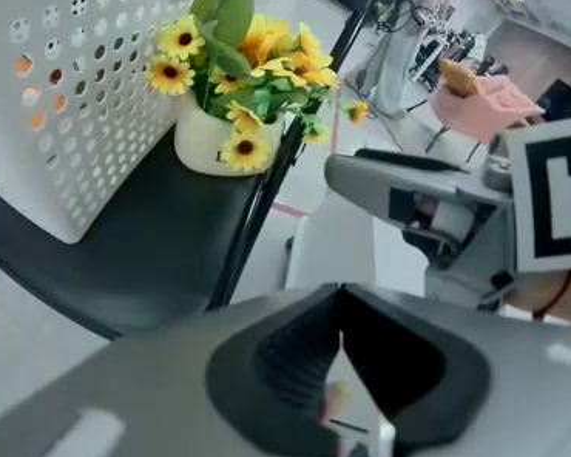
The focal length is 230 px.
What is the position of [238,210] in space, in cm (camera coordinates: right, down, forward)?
(-5.4, -1.9, 27.2)

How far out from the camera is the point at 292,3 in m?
2.201

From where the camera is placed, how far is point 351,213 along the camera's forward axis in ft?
1.252

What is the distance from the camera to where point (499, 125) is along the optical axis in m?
1.152

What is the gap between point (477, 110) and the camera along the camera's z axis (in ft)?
3.639

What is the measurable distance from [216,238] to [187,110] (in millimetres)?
133

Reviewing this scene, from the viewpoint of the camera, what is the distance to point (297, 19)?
1916 mm

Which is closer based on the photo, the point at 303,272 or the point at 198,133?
the point at 198,133

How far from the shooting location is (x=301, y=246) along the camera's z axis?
61.5 cm

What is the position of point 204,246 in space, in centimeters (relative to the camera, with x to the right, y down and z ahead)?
(-8.0, 1.9, 23.8)

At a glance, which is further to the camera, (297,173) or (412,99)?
(412,99)

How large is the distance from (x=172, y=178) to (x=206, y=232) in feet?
0.237

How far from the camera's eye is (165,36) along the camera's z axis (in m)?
0.133

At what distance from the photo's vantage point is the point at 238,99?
0.173 m

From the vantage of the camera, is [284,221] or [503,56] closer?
[284,221]

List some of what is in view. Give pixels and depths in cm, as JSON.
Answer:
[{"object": "flowers", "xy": [233, 85], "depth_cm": 17.7}]

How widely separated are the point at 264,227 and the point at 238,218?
0.470 meters

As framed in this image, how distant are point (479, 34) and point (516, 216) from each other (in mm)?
3912
